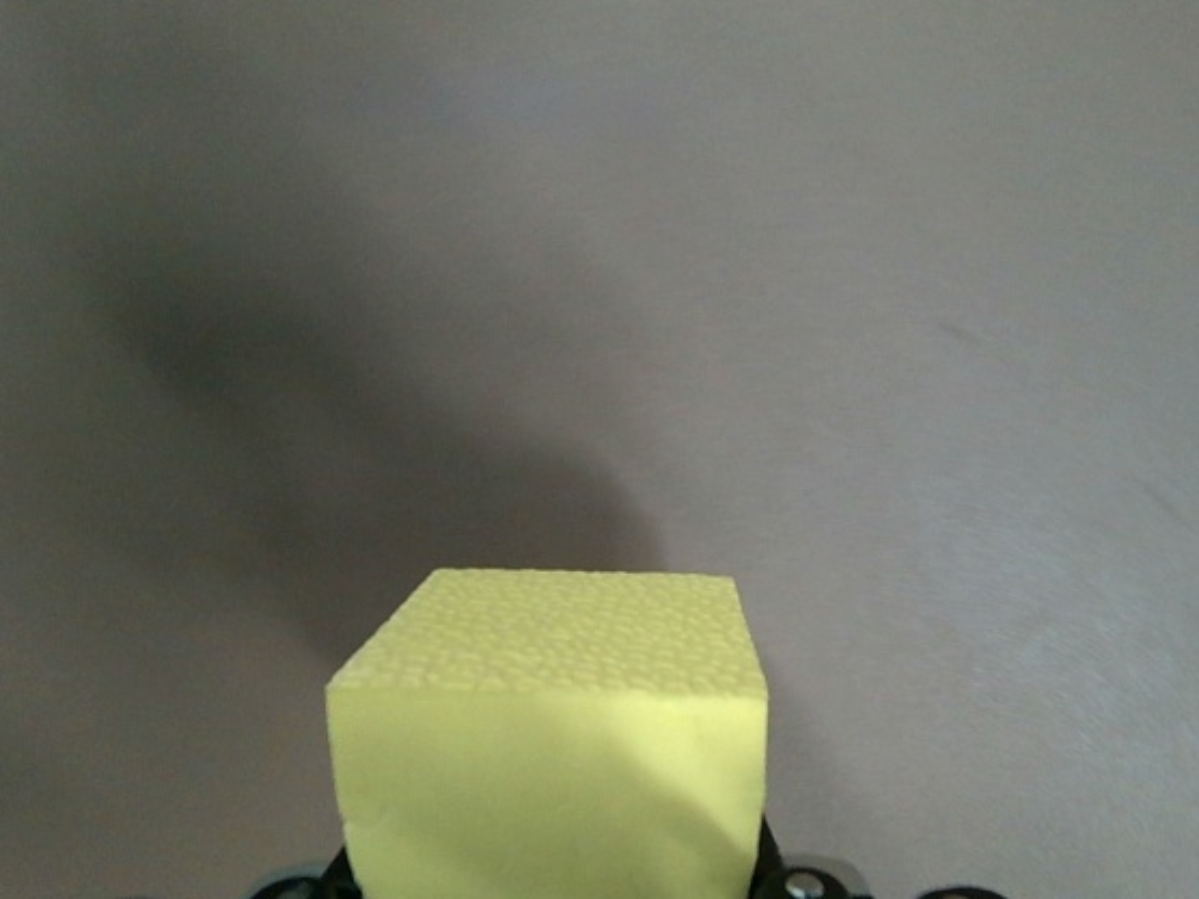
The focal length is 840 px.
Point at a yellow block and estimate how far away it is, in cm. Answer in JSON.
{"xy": [546, 734], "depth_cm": 10.4}
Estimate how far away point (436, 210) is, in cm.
21.4
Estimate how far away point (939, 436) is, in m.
0.208
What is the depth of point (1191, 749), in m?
0.209
